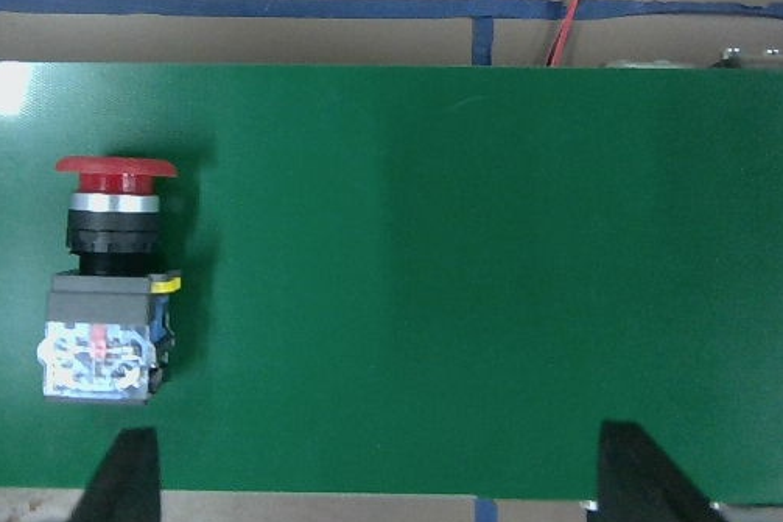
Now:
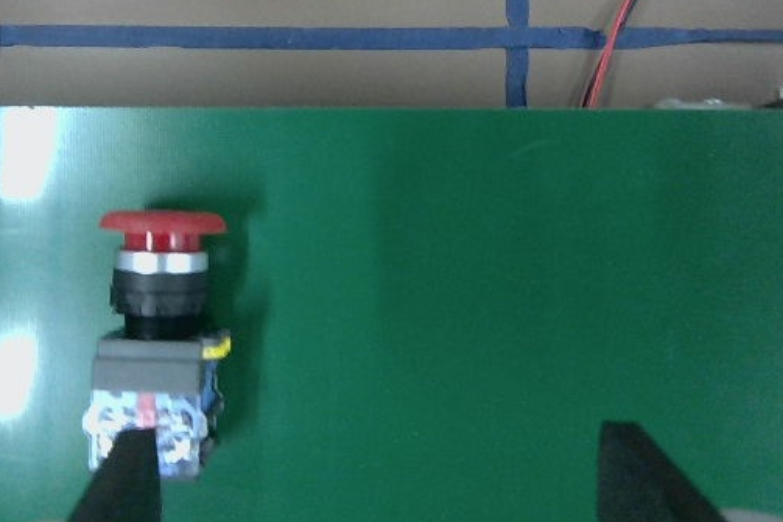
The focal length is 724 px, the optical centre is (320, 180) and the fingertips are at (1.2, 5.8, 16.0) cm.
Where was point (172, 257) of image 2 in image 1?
[124, 199]
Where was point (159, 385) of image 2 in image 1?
[110, 317]
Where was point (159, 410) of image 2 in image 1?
[110, 340]
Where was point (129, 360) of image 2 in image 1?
[83, 294]
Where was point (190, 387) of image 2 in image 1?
[140, 319]
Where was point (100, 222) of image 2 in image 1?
[56, 166]
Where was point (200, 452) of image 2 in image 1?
[149, 380]
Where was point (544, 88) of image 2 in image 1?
[508, 54]
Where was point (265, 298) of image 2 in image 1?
[216, 243]
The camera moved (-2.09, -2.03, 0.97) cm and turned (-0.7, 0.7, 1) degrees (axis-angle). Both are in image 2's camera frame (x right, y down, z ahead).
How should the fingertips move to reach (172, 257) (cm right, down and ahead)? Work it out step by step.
Same point in image 1: (124, 199)
Lens distortion: small
With the camera's turn undone = (124, 199) rotated by (0.7, -0.7, -1) degrees = (115, 194)
Parallax in y = 194 − 257 = -63 px
Pixels from centre = 194 − 180 = 14 px
Depth = (focal length × move down − pixels from centre × move ahead) ÷ parallax = (724 × (-2.03) − 14 × 0.97) ÷ (-63) = (-1469.72 − 13.58) ÷ (-63) = -1483.3 ÷ (-63) = 23.5 cm
Right of the camera = (x − centre x) × depth ÷ focal length = (172 − 320) × 23.5 ÷ 724 = -4.8 cm
Down from the camera = (y − centre y) × depth ÷ focal length = (257 − 180) × 23.5 ÷ 724 = 2.5 cm
From the fingertips = (right, down, depth) − fingertips = (-4.8, 2.5, 23.5) − (1.2, 5.8, 16.0) = (-6.0, -3.3, 7.5) cm
Between the fingers? no
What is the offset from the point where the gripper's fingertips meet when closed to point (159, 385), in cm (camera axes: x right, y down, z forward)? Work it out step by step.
Same point in image 1: (110, 317)
Lens distortion: small
With the camera's turn undone = (110, 317) rotated by (0.7, -0.7, -1) degrees = (103, 312)
Parallax in y = 312 − 385 = -73 px
Pixels from centre = 312 − 180 = 132 px
Depth = (focal length × move down − pixels from centre × move ahead) ÷ parallax = (724 × (-2.03) − 132 × 0.97) ÷ (-73) = (-1469.72 − 128.04) ÷ (-73) = -1597.76 ÷ (-73) = 21.9 cm
Right of the camera = (x − centre x) × depth ÷ focal length = (159 − 320) × 21.9 ÷ 724 = -4.9 cm
Down from the camera = (y − centre y) × depth ÷ focal length = (385 − 180) × 21.9 ÷ 724 = 6.2 cm
From the fingertips = (right, down, depth) − fingertips = (-4.9, 6.2, 21.9) − (1.2, 5.8, 16.0) = (-6.1, 0.4, 5.9) cm
Between the fingers? no
